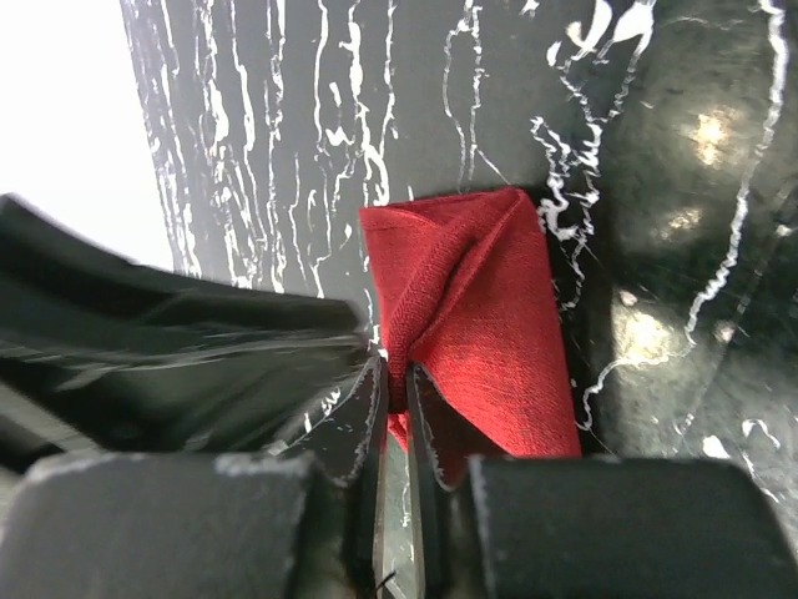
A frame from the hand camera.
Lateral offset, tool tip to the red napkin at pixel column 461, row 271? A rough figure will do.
0.02 meters right.
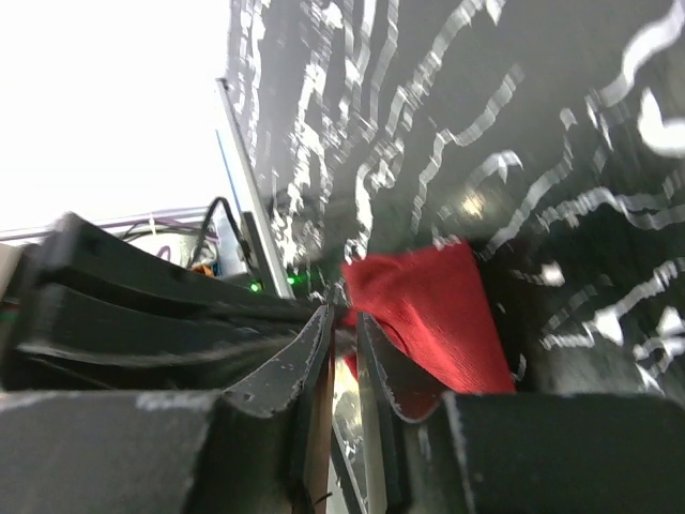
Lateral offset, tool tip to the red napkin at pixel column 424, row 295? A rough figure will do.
0.03 meters right.
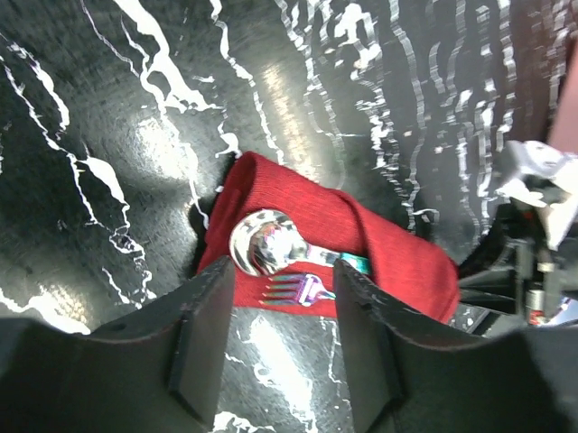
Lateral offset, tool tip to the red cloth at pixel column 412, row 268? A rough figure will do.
0.11 meters right.
